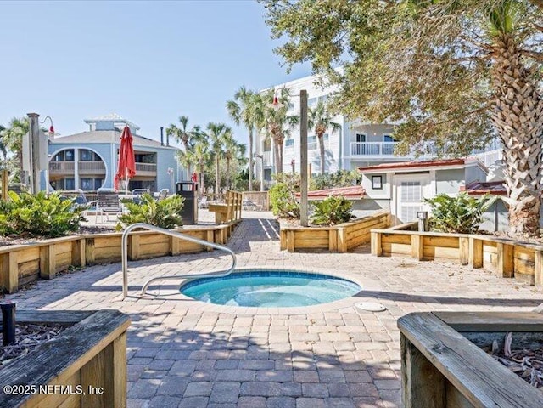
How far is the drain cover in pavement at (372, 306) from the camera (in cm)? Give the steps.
Edge pixels: (354, 305), (386, 307)
Real span: about 36.2 cm
Span in pixels = sqrt((386 - 354)^2 + (307 - 305)^2) = 32 px
Focal length: about 360 px
Distance = focal length * real span / span in pixels = 360 * 36.2 / 32 = 407.3 cm
